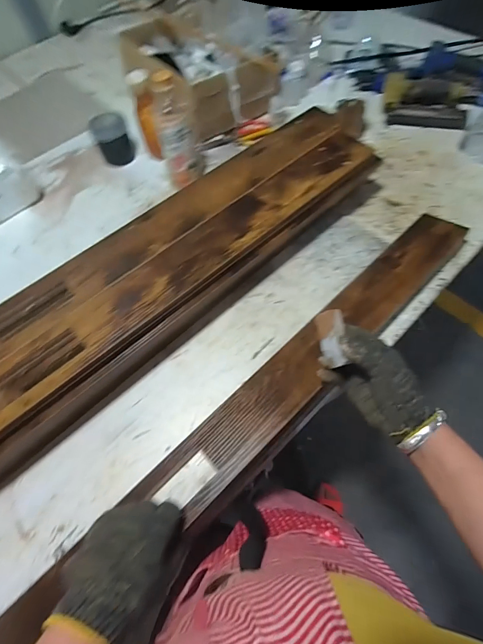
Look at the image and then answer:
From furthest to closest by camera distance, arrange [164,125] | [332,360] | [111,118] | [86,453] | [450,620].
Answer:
[450,620] > [111,118] > [164,125] > [86,453] > [332,360]

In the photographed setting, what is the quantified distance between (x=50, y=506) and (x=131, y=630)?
0.715 feet

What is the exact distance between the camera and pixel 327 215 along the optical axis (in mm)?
660

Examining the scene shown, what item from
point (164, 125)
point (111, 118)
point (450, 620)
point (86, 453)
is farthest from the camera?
point (450, 620)

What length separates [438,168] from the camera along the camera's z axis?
71.6cm

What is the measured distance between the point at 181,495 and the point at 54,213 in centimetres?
61.2

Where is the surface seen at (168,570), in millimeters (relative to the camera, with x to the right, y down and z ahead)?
(-76, 259, 344)

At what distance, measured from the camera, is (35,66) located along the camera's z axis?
1.060 m

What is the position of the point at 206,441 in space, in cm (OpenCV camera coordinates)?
(-4.8, 16.4, 45.4)

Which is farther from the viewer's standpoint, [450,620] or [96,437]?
[450,620]

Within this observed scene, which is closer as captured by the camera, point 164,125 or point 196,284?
point 196,284

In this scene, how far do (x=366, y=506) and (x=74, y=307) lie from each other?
1240 mm

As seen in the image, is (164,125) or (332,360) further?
(164,125)

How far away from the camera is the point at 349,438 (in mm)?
1273

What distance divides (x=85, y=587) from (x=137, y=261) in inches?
15.07

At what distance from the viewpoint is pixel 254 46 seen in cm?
73.6

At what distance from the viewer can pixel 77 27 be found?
42.72 inches

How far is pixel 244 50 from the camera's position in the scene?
2.423ft

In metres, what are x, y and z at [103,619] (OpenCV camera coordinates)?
(-0.117, 0.251, 0.279)

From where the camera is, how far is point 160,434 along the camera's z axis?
474mm

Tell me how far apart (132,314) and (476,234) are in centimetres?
64.1

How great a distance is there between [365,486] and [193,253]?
45.64 inches

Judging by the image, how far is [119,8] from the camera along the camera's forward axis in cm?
109.6
